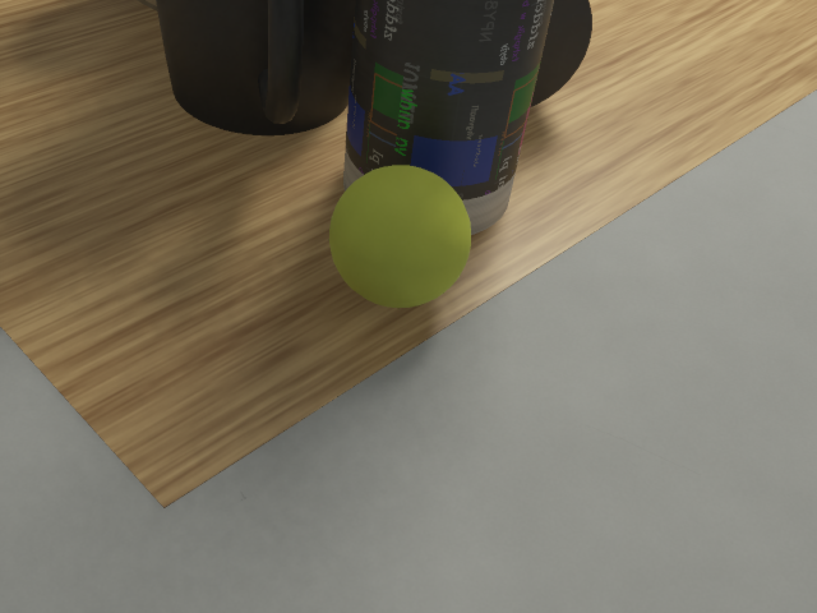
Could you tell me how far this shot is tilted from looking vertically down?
47°

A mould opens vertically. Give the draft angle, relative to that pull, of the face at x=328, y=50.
4°

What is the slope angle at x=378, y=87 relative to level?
90°

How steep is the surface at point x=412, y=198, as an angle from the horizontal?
21°

